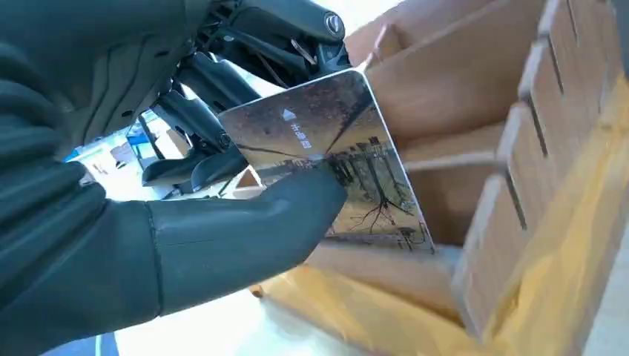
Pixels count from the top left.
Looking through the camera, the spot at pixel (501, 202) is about 8.6 cm away.
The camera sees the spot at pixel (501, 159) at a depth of 8.7 cm.
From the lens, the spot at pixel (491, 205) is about 8.4 cm away.
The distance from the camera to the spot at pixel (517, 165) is 9.0 cm.
